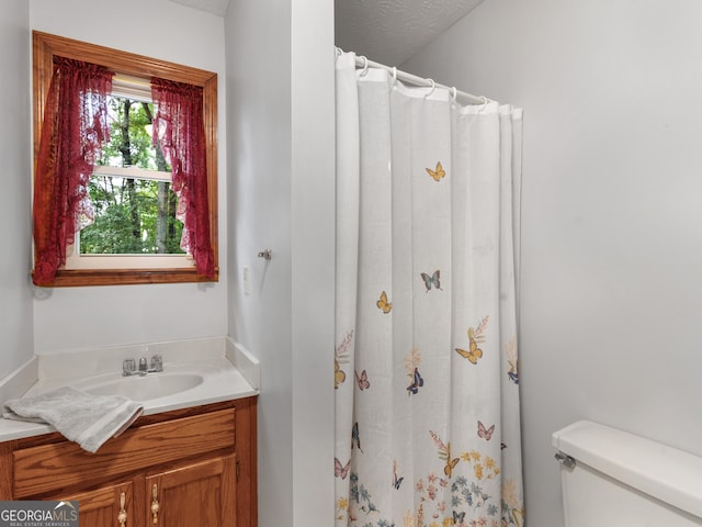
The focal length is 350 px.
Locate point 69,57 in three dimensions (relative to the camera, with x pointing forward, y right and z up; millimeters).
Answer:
(1530, -1220, 892)

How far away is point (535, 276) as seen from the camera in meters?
1.39

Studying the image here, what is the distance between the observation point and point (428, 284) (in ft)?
4.18

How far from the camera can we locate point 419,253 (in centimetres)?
126

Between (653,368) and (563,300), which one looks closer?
(653,368)

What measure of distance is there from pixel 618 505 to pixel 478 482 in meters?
0.45

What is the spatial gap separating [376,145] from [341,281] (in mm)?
455

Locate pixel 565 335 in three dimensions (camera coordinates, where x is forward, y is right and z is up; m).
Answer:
(1.29, 0.78, -0.26)

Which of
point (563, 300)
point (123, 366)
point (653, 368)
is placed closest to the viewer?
point (653, 368)

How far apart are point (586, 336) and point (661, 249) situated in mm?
363

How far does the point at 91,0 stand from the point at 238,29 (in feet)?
2.22

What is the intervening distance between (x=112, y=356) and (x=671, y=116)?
88.9 inches

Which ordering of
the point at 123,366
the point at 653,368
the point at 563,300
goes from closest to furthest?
the point at 653,368 < the point at 563,300 < the point at 123,366

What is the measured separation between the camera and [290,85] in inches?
39.4

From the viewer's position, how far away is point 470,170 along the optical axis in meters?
1.38

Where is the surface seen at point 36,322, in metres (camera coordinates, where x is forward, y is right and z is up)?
(1.50, -1.34, -0.25)

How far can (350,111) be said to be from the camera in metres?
1.10

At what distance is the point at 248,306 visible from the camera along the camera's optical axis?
1471mm

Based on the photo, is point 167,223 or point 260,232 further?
point 167,223

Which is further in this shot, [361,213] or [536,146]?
[536,146]

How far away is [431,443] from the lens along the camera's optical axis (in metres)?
1.26

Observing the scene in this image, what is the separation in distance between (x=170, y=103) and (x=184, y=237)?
657 mm

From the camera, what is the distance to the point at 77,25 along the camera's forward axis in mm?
1548
